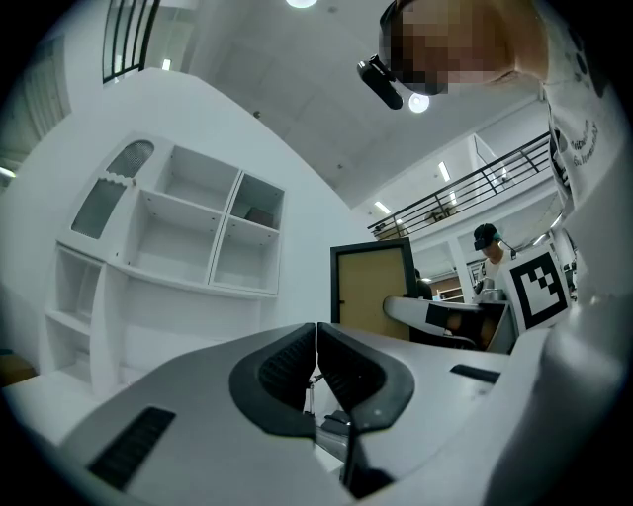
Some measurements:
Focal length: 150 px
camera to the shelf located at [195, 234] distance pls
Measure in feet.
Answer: 2.4
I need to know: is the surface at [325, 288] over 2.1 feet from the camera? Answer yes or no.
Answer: yes
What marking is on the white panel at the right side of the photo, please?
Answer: A black-and-white square marker pattern.
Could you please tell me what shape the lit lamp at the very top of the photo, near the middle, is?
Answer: The lamp looks round.
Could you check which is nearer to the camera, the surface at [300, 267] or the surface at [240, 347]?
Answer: surface at [240, 347]
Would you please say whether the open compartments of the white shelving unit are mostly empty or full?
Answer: They are mostly empty.
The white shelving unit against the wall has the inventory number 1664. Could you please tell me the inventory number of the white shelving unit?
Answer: It is 1664.
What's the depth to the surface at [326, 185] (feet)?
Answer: 6.3
